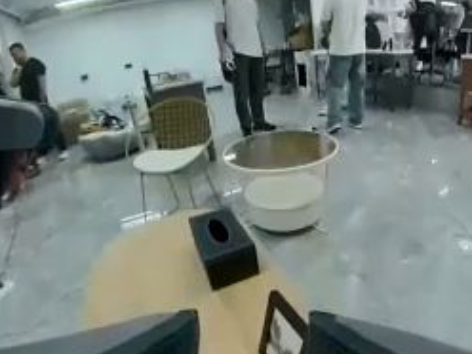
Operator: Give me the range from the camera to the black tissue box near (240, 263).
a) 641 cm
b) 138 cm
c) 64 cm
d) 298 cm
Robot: c
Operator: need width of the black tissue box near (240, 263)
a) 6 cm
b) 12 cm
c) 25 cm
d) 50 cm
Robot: b
